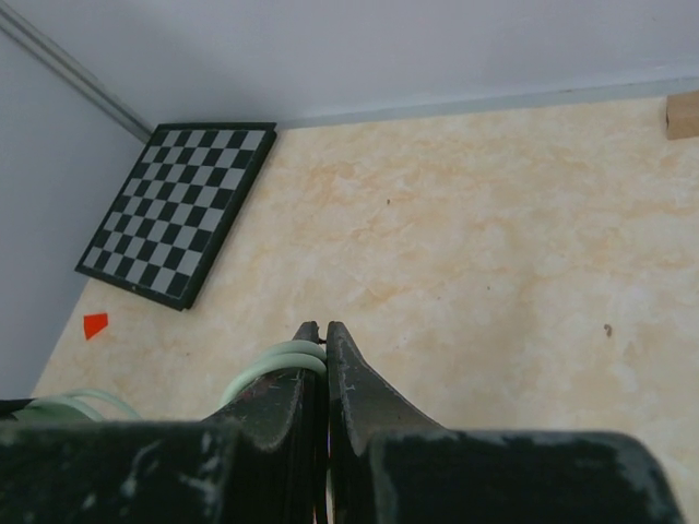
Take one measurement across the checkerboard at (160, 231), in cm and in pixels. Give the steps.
Physical size ≈ 30.8 cm
Opposite edges: (131, 291), (214, 125)
Apparent size = sqrt((214 - 131)^2 + (291 - 125)^2) = 186 px
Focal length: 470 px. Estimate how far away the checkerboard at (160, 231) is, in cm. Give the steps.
Depth = focal length * physical size / apparent size = 470 * 30.8 / 186 = 77.8 cm
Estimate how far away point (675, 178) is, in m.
0.43
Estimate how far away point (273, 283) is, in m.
0.61
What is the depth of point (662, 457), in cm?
34.9
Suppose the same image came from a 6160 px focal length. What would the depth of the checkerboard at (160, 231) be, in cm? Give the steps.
Depth = focal length * physical size / apparent size = 6160 * 30.8 / 186 = 1020.0 cm
